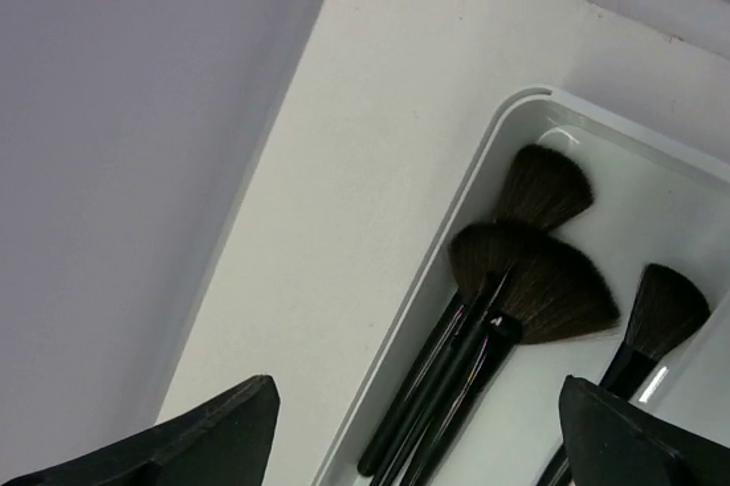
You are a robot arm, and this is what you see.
Would turning the camera to the right make the white tray @ <677, 208> drift toward the edge of the frame?
no

From the camera's perspective, should a hand pushing the thin black brush @ <668, 310> sideways toward the gripper start on its left or right side?
right

